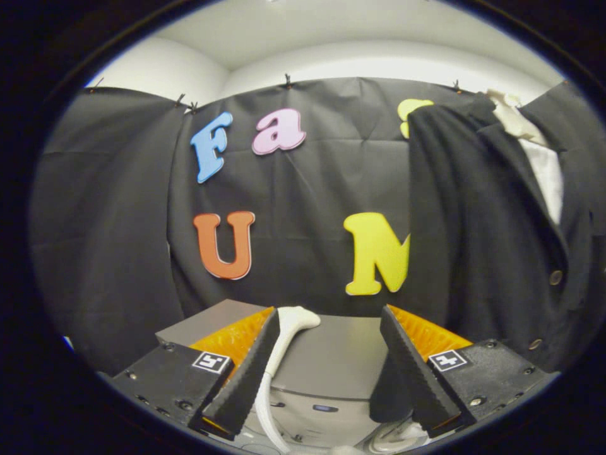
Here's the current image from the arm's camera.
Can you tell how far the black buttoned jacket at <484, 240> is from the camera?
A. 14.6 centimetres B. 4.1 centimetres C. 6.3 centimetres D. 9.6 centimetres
A
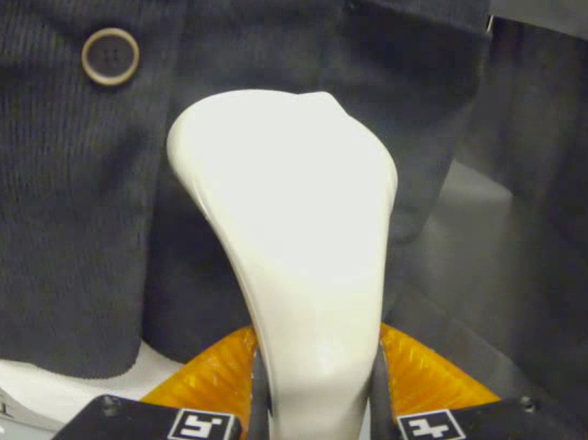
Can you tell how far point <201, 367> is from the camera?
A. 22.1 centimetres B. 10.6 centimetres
B
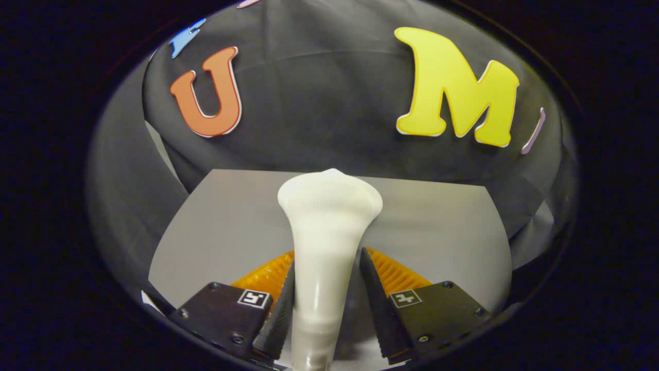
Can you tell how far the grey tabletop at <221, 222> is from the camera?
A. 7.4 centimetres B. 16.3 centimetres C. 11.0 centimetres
B
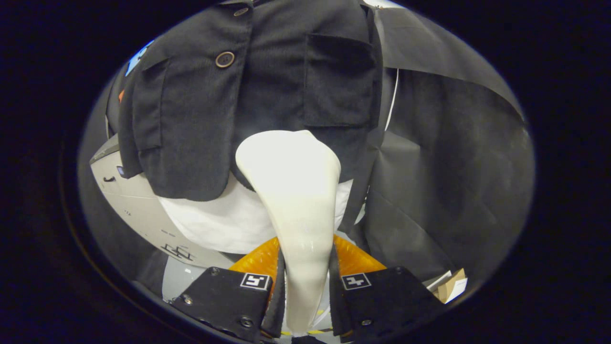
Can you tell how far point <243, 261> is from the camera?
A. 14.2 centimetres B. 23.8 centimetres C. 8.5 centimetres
C
